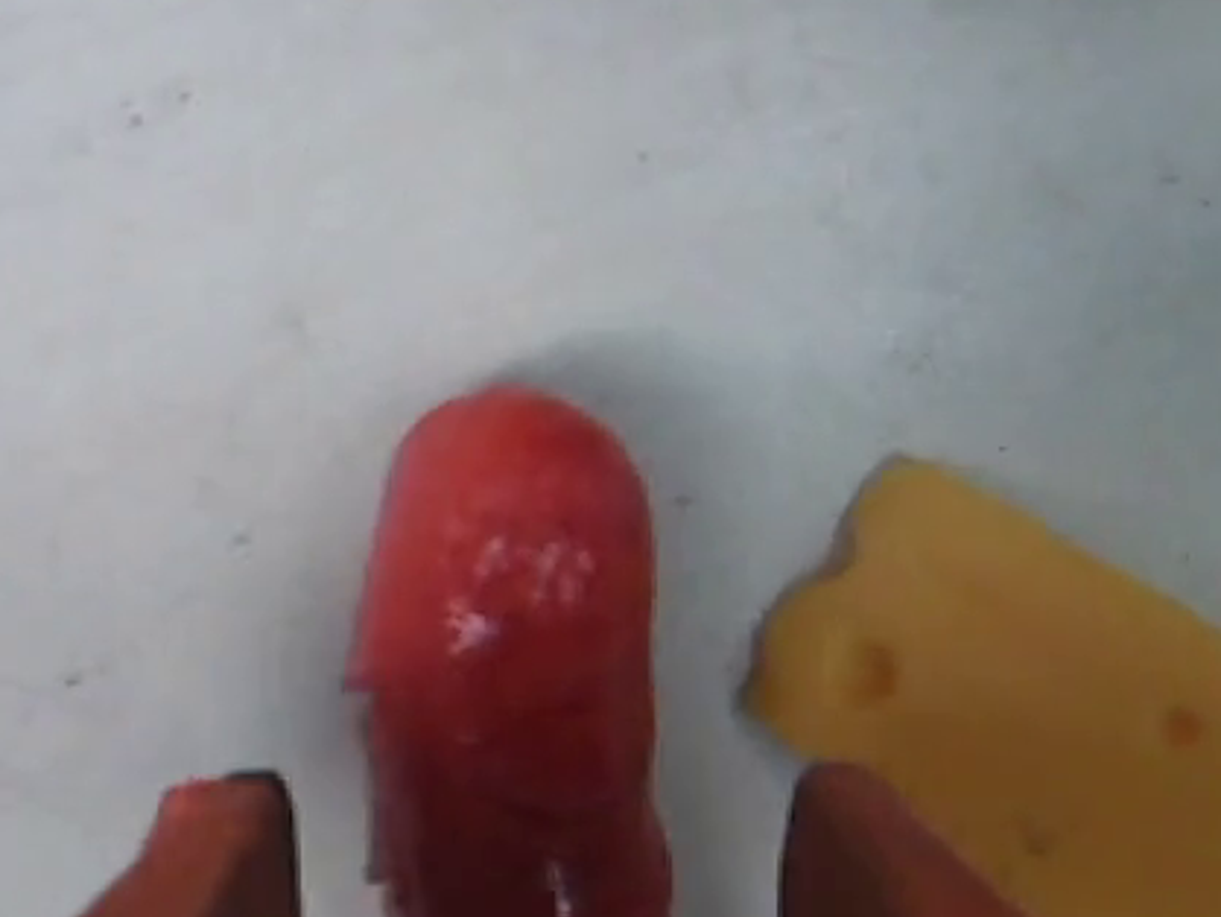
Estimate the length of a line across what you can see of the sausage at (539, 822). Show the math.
True size ≈ 2.7 cm
Endpoints: (371, 846), (654, 807)
Size in pixels = √((654 − 371)² + (846 − 807)²) = 286 px
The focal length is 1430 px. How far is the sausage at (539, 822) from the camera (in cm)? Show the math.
Distance from the camera = focal length × true size / size in pixels = 1430 × 2.7 / 286 = 13.5 cm
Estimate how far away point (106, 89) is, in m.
0.125
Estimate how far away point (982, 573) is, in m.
0.140
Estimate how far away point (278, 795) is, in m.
0.110
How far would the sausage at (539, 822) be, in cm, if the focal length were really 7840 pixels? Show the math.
Distance from the camera = focal length × true size / size in pixels = 7840 × 2.7 / 286 = 74.0 cm
